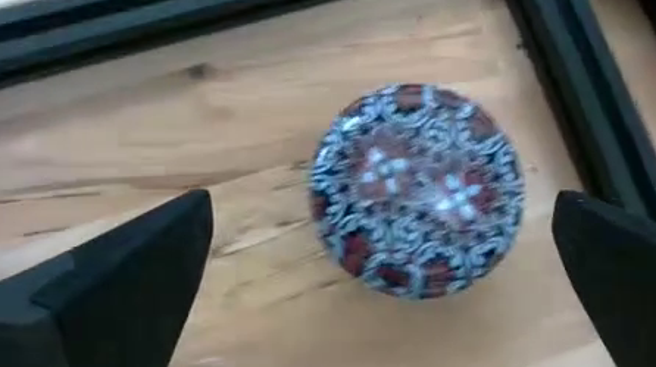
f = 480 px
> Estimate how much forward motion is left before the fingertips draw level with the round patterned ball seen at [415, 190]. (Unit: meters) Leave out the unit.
0.025
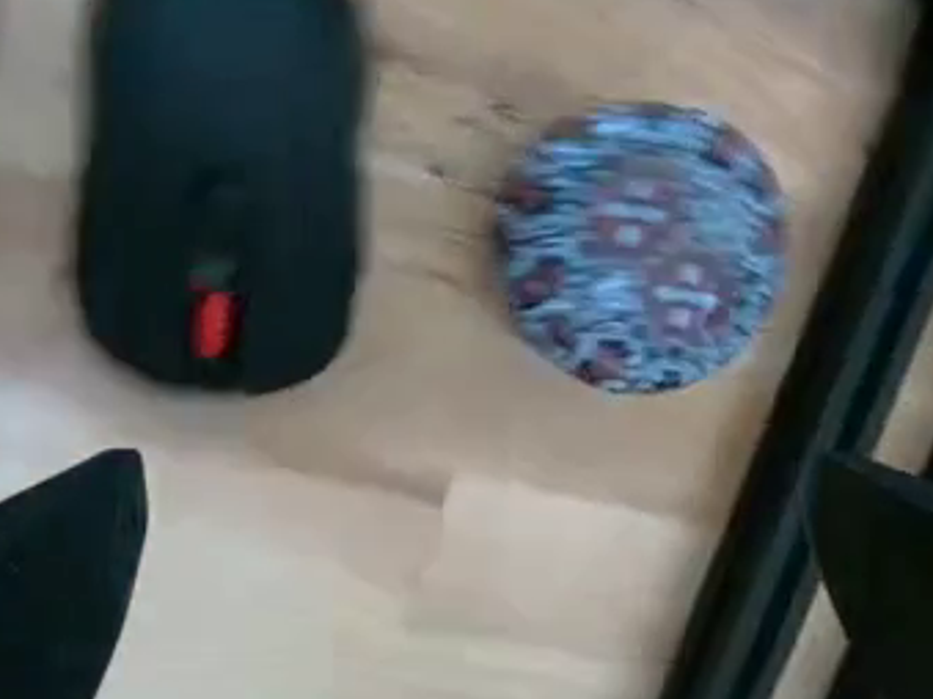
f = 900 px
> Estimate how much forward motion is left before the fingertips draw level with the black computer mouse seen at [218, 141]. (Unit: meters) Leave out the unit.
0.082
